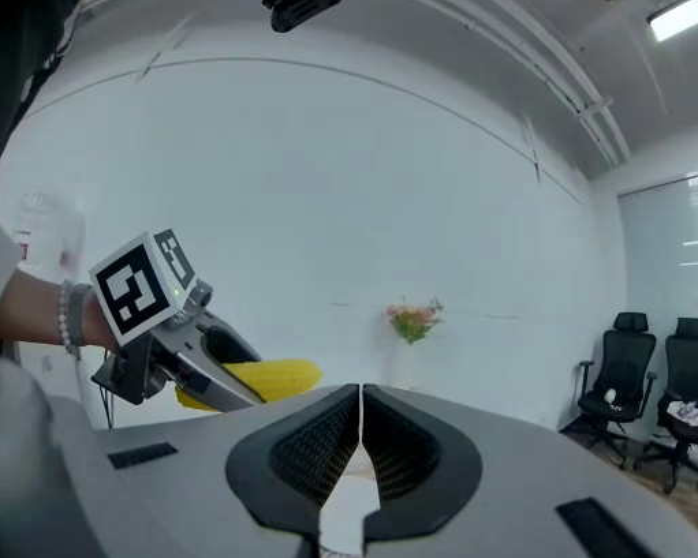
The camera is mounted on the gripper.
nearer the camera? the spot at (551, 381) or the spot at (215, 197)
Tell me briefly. The spot at (215, 197) is the nearer one.
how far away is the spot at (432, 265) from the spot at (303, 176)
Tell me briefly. Around 59.5cm, point to point.
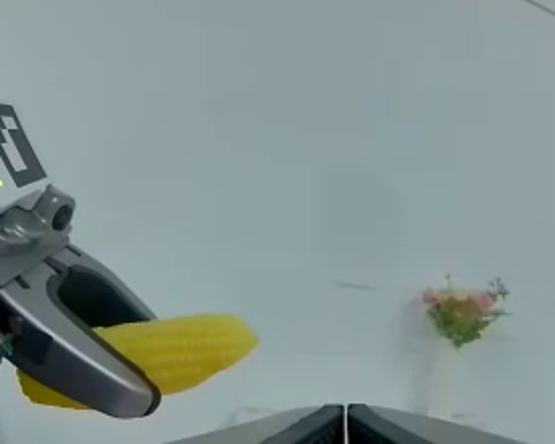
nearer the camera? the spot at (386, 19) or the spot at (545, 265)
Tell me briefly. The spot at (545, 265) is the nearer one.
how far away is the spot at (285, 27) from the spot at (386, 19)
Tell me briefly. Around 26.7cm, point to point.
